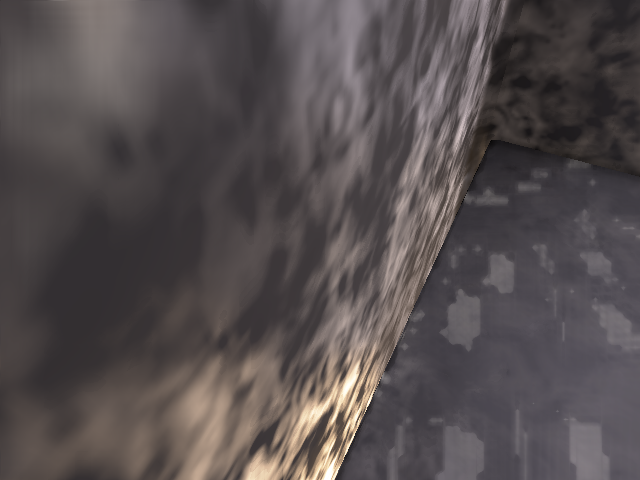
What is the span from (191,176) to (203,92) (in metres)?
0.020

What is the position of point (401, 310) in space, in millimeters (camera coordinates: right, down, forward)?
(94, 82, 555)

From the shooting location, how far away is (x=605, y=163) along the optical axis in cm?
57.7

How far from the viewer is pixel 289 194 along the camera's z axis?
0.564 ft

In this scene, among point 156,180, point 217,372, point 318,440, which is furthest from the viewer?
point 318,440

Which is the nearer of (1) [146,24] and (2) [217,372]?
(1) [146,24]

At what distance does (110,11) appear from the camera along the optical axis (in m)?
0.082

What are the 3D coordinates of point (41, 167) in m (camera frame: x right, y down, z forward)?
(-0.047, -0.012, 0.080)

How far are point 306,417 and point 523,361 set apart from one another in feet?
0.735

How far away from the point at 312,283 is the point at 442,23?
0.177 meters

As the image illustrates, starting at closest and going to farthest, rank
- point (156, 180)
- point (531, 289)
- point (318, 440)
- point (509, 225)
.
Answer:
point (156, 180) < point (318, 440) < point (531, 289) < point (509, 225)

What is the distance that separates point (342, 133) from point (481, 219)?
38.1 centimetres

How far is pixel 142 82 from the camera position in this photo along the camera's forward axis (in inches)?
3.68

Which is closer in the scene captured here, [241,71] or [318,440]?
[241,71]

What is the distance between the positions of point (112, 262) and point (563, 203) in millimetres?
551

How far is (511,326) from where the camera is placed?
0.451 metres

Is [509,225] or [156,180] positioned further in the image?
[509,225]

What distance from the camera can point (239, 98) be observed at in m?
0.124

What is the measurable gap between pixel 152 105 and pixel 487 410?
39.0 cm

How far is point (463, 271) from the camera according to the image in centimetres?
49.3

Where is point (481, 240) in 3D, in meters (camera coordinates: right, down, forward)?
(0.175, 0.001, 0.518)

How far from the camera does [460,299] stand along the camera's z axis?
47.2 cm

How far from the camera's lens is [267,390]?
0.730ft
